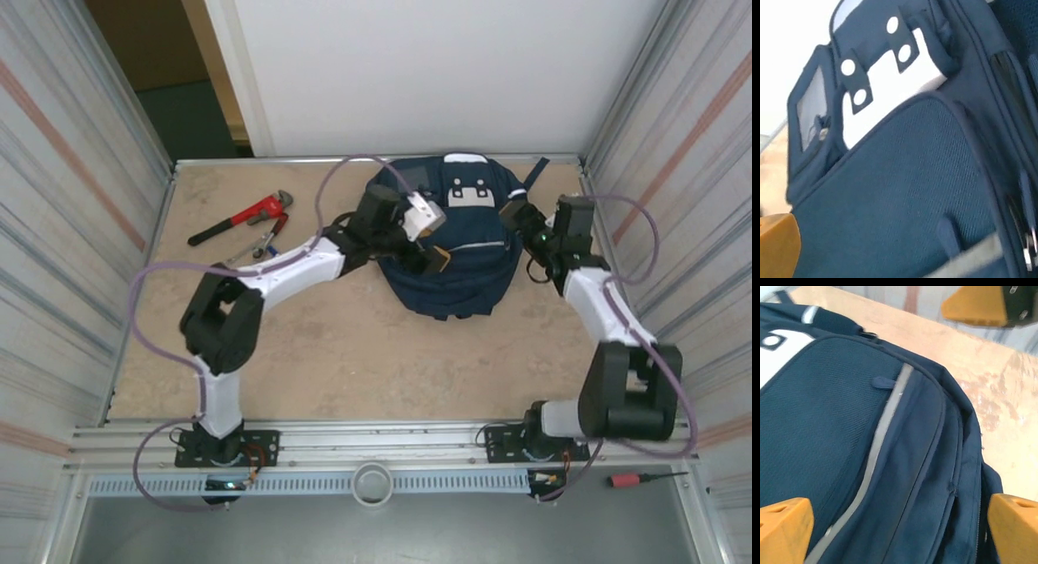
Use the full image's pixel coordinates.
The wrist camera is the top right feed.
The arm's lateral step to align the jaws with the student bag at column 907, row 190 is 0.8 inches left.
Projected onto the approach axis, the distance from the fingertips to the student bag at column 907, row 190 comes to 3.6 inches.
